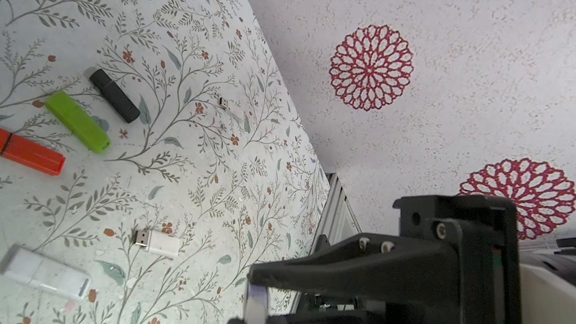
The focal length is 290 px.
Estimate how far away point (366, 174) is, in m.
0.771
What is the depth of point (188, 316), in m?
0.296
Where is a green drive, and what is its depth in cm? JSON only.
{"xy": [77, 122], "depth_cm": 24.6}
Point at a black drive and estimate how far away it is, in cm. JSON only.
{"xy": [114, 95], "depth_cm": 27.9}
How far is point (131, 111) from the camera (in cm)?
28.9
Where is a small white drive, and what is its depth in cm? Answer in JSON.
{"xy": [156, 241], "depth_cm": 27.8}
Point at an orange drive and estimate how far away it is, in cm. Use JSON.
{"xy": [17, 149], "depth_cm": 20.9}
